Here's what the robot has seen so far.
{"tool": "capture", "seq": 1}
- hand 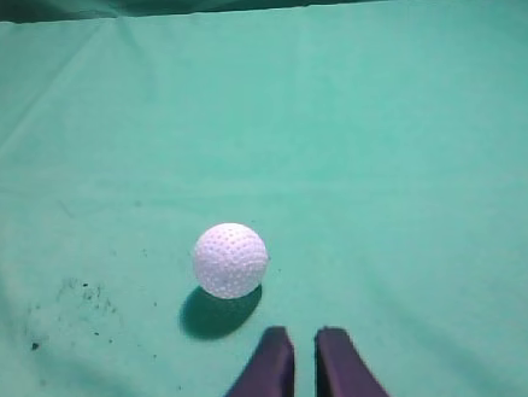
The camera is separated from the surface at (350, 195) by 383mm.
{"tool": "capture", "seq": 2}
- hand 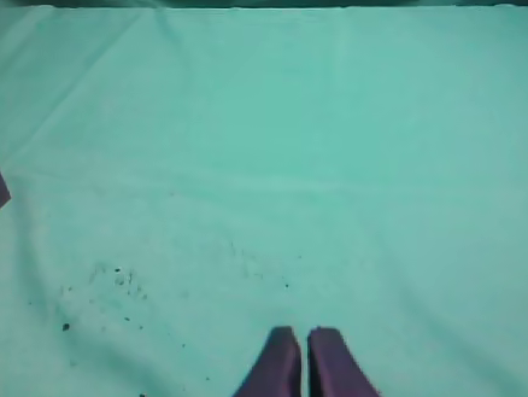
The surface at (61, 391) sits 288mm from the camera.
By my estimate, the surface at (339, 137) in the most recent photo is 445mm from the camera.
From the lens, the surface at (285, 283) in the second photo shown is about 328mm away.
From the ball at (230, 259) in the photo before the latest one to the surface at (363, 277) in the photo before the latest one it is 76mm.
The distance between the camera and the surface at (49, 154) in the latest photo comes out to 463mm.
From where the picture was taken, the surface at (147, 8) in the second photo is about 715mm away.
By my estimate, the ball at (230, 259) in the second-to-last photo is 300mm from the camera.
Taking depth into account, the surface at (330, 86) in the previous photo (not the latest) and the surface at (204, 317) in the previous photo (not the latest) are 265mm apart.
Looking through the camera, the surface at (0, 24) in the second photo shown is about 717mm away.
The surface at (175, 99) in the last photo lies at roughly 520mm from the camera.
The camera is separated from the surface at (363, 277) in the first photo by 323mm.
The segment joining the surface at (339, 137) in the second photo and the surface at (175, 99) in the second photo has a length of 159mm.
